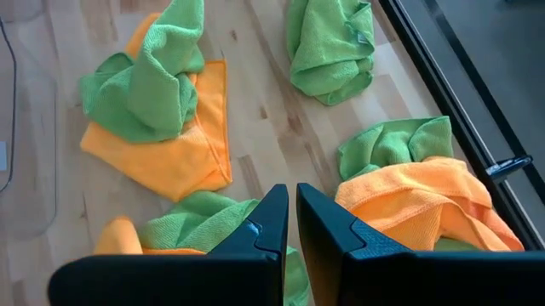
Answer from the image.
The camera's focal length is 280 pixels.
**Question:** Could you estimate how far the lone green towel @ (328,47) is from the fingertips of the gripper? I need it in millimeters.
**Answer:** 347 mm

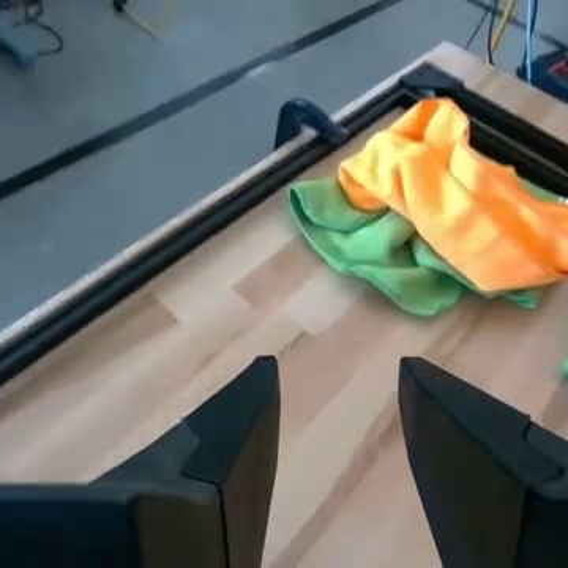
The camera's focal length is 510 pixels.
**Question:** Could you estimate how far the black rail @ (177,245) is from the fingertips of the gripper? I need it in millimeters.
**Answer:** 370 mm

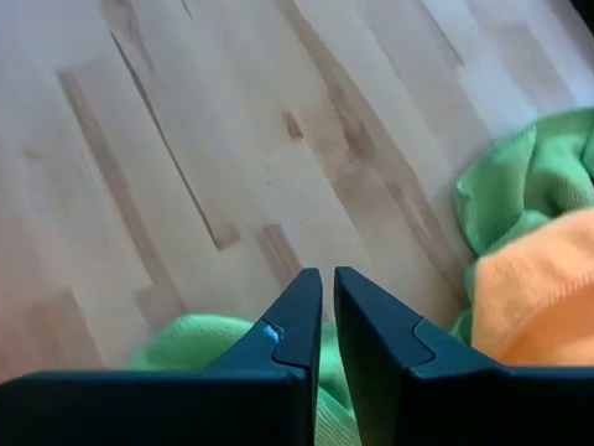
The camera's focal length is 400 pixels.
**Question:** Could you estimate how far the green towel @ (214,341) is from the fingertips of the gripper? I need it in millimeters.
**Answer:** 146 mm

